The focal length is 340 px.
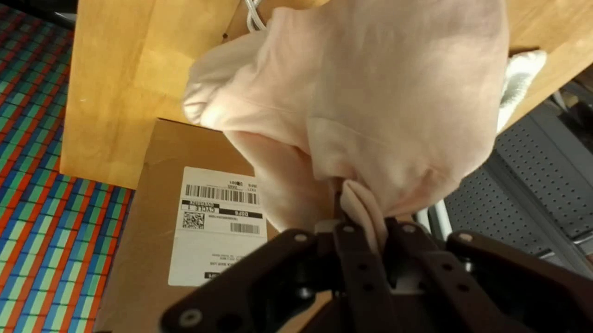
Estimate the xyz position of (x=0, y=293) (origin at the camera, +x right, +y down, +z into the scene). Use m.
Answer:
(-0.526, 0.223, 0.602)

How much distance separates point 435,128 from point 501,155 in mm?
1173

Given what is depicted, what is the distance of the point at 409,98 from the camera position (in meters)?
0.146

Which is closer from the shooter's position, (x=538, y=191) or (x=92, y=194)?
(x=92, y=194)

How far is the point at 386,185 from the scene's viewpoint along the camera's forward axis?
144 millimetres

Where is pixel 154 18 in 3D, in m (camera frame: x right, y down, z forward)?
(-0.153, -0.160, 0.362)

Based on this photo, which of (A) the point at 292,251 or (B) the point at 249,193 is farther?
(B) the point at 249,193

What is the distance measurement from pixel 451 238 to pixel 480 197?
1.141m

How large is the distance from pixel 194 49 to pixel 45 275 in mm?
565

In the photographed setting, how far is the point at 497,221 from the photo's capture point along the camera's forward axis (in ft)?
3.400

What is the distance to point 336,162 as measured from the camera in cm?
15.3

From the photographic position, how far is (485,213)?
1.086m

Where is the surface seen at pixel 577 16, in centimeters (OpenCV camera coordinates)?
(33.7, -18.3, 41.0)

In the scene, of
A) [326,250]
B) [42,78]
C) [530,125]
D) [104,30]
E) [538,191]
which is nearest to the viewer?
[326,250]

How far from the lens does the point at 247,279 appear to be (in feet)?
0.321

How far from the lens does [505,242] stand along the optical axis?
39.10 inches

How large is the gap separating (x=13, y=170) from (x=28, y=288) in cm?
26.7

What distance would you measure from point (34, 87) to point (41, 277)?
19.95 inches

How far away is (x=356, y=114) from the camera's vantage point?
0.154 metres

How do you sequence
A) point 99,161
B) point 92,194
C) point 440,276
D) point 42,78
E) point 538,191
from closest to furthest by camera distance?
point 440,276, point 99,161, point 92,194, point 42,78, point 538,191

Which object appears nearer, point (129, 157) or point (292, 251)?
point (292, 251)

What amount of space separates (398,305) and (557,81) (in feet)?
1.788

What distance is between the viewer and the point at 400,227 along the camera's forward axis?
0.130 meters
